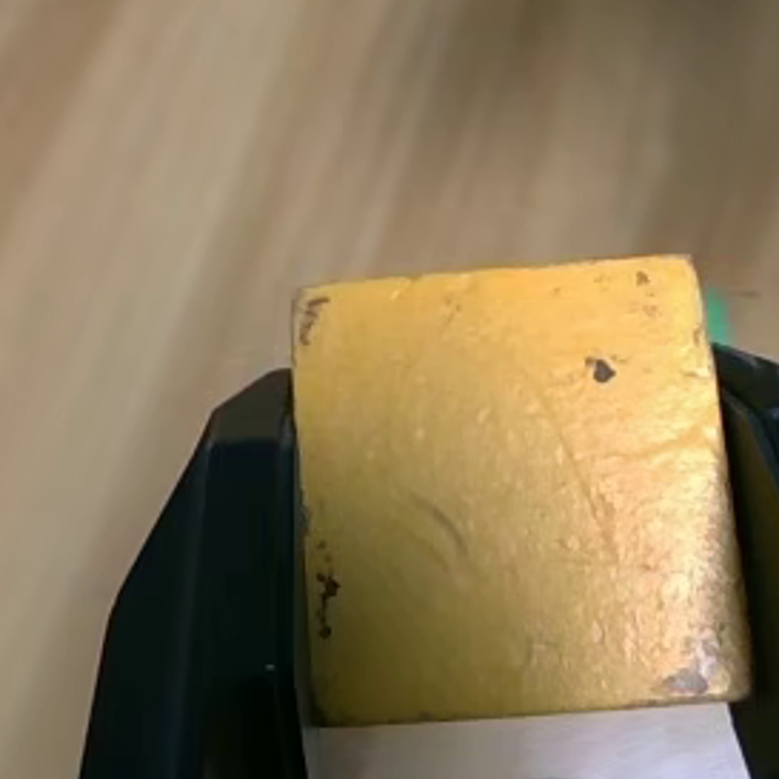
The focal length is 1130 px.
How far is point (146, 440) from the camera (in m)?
0.289
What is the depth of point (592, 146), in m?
0.313
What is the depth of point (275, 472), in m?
0.105
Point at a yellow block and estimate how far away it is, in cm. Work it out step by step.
Pixel: (509, 429)
Edge pixels: (500, 272), (533, 710)
Span in pixels = sqrt((533 - 500)**2 + (710 - 272)**2) = 439 px
True span ~ 4.3 cm
Distance from the camera = focal length * true span / span in pixels = 1130 * 4.3 / 439 = 11.1 cm
